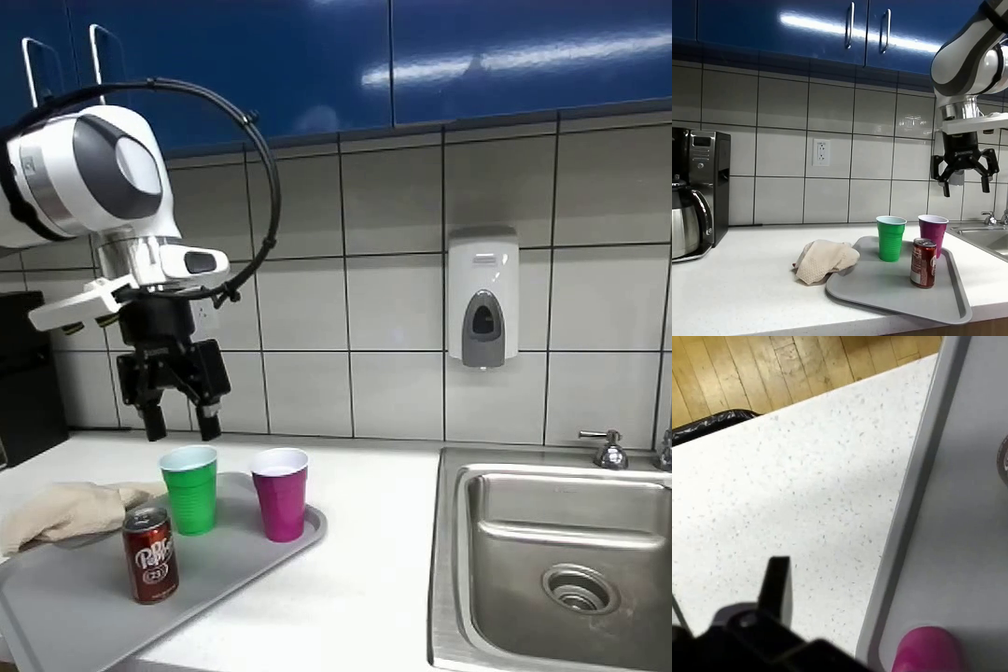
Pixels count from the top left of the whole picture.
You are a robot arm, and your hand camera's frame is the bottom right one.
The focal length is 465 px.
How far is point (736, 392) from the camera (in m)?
1.201
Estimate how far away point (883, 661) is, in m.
0.427
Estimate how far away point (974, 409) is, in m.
0.348
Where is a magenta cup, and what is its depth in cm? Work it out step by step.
Location: (928, 652)
Edges: (896, 654), (961, 649)
Size in pixels = sqrt((961 - 896)^2 + (654 - 649)^2) = 65 px
Physical size ≈ 5.6 cm
Distance = focal length * physical size / size in pixels = 465 * 5.6 / 65 = 40.1 cm
